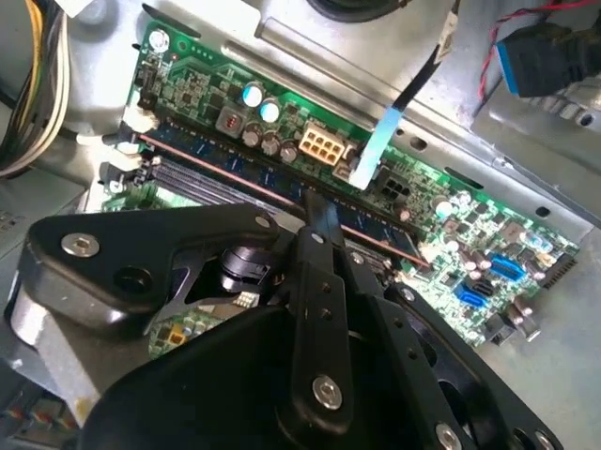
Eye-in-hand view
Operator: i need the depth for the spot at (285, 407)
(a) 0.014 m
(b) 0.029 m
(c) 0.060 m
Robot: (c)
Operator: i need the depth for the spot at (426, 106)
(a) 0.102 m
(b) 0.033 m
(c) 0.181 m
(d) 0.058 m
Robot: (c)
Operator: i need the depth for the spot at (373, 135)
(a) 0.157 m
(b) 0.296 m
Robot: (a)
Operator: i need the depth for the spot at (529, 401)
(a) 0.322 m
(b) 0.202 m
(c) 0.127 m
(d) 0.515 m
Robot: (b)
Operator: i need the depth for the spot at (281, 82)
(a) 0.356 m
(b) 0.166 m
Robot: (b)
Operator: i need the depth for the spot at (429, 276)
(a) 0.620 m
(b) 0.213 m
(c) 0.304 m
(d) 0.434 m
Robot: (b)
